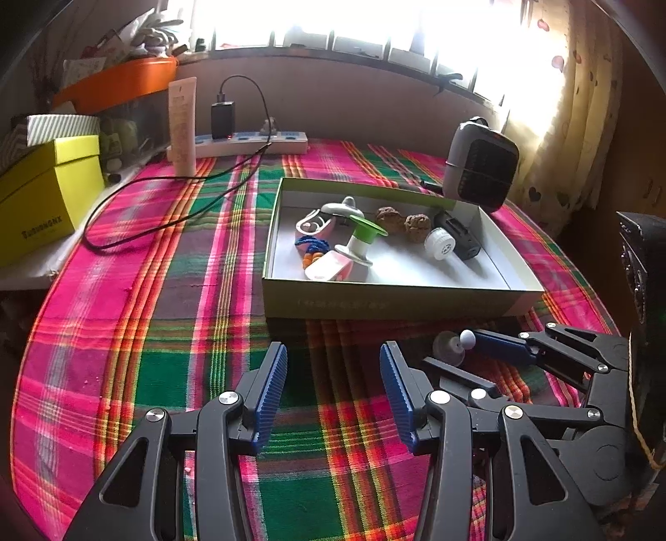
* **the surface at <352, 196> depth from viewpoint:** 0.259 m
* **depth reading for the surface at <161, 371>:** 0.125 m
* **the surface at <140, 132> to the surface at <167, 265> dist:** 0.404 m
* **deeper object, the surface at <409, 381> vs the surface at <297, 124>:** The surface at <297, 124>
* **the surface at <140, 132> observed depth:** 0.334 m
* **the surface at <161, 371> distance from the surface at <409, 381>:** 0.140 m
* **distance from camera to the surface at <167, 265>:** 0.184 m
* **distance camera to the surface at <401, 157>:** 0.493 m
